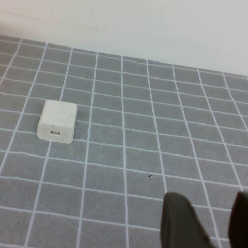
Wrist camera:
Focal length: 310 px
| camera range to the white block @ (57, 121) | 15 inches |
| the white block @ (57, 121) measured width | 2 inches |
